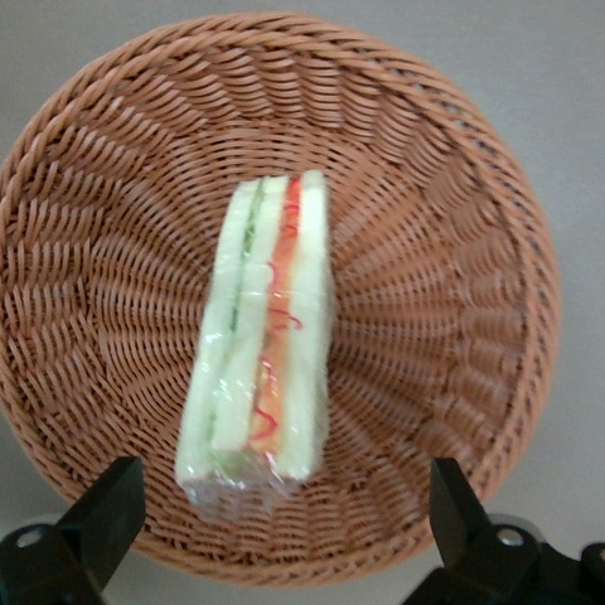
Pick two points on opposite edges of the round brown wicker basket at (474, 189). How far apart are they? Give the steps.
Real size ≈ 28.9 cm
Opposite edges: (44, 477), (484, 121)
Size in the image = √((484 − 44)² + (477 − 121)²) = 566 px
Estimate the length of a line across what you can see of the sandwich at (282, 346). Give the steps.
Real size ≈ 5.4 cm
Opposite edges: (199, 330), (328, 355)
Size in the image = √((328 − 199)² + (355 − 330)²) = 131 px
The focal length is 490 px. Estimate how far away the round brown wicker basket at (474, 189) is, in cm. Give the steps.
Depth = focal length × real size ÷ size in the image = 490 × 28.9 ÷ 566 = 25.0 cm
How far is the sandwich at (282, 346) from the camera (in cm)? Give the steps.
Depth = focal length × real size ÷ size in the image = 490 × 5.4 ÷ 131 = 20.2 cm
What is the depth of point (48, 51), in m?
0.27
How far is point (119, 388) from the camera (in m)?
0.30
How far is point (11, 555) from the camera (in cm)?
10.0
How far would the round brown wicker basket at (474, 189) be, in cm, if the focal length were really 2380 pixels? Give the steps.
Depth = focal length × real size ÷ size in the image = 2380 × 28.9 ÷ 566 = 121.5 cm
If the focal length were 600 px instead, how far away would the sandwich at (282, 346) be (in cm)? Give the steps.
Depth = focal length × real size ÷ size in the image = 600 × 5.4 ÷ 131 = 24.7 cm
